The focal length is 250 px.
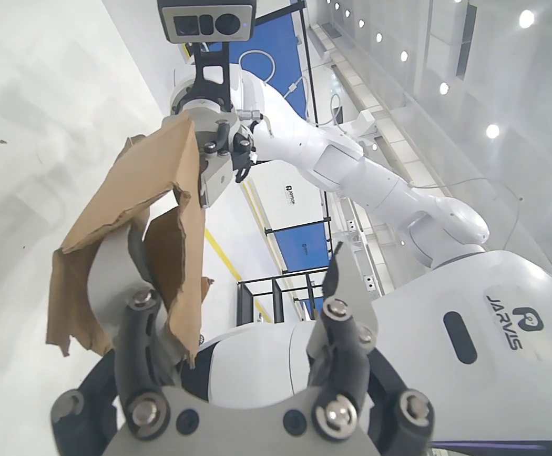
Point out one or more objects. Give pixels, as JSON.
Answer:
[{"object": "carton", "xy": [133, 188]}]

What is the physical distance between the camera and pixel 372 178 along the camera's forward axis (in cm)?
52.1

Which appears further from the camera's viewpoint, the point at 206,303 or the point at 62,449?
the point at 206,303

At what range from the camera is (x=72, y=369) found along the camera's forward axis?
0.229 metres

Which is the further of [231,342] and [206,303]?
[206,303]

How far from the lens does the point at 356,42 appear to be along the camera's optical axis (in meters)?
6.119

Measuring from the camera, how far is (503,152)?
3.908 m

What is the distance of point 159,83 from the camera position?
1938mm

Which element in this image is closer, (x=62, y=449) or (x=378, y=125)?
(x=62, y=449)

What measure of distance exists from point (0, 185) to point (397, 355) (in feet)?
1.741

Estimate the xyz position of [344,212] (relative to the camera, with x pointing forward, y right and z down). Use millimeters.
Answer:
(5439, 1398, -303)

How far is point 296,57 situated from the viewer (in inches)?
101.40

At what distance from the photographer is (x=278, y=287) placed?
2.574 meters

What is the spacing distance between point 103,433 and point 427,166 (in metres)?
6.067

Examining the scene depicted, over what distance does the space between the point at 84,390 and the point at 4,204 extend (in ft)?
0.820

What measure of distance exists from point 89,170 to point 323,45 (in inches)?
287.51

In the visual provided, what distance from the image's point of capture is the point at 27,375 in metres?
0.182

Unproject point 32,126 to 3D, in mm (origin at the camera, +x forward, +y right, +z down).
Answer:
(240, -266, -114)
